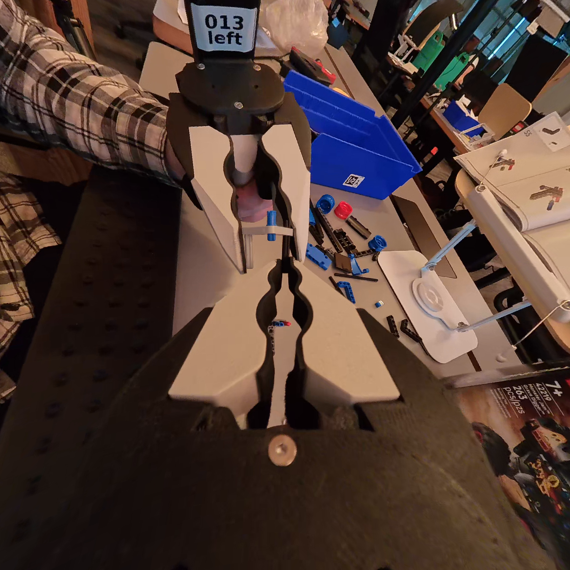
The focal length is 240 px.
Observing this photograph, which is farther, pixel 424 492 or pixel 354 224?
pixel 354 224

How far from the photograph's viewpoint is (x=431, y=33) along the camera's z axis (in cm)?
222.4

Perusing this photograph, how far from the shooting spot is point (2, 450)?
153 mm

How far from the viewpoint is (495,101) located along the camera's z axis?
1.605m

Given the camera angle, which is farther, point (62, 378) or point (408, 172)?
point (408, 172)

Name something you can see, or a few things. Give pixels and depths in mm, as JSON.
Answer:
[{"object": "grey table", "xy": [210, 277], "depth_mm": 296}, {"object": "black perforated mat", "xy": [108, 277], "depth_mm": 229}, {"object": "white stand", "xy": [432, 302], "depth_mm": 453}, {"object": "blue bin", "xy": [354, 154], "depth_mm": 448}, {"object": "thin black axle", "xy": [286, 243], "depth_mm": 143}]

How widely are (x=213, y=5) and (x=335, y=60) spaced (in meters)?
1.173

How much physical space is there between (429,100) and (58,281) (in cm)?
266.5

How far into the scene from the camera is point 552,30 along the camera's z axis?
1.481 meters

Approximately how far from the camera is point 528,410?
0.249 meters

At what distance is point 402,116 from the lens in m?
0.975

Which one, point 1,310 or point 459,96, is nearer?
point 1,310

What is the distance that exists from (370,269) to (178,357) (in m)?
0.421

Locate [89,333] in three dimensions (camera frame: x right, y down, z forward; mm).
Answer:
(-165, 41, 201)

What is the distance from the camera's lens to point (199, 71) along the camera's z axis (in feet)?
0.549

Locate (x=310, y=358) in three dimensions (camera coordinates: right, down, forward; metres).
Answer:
(0.008, 0.023, 0.074)

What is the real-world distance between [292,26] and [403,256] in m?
0.727

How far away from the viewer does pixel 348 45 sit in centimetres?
475.8
